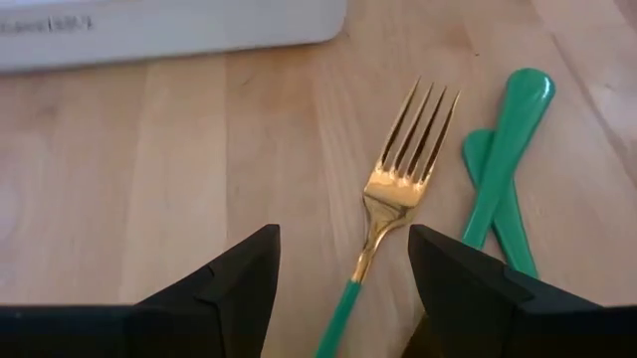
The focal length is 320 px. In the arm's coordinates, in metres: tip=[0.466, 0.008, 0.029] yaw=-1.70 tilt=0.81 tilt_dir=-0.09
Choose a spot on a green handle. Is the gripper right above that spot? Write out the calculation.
Green handle: at (340, 316)
Spot straight below the gripper: (348, 260)
Gap right in the picture ≈ -0.004 m
Gap up in the picture ≈ -0.023 m
Picture right, in the arm's axes = (cos(yaw), sin(yaw)) = (cos(-1.70), sin(-1.70)) = (-0.129, -0.992)
Picture up, in the arm's axes = (-sin(yaw), cos(yaw)) = (0.992, -0.129)
Move = gap right × picture right + gap up × picture up = -0.004 × (-0.129, -0.992) + (-0.023) × (0.992, -0.129) = (-0.022, 0.007) m
Target = tip + move = (0.466, 0.008) + (-0.022, 0.007) = (0.444, 0.015) m
Length of the move = √((-0.022)² + 0.007²) = 0.023 m
Lined up (within 0.02 m)? 0.023 ≥ 0.02, so no
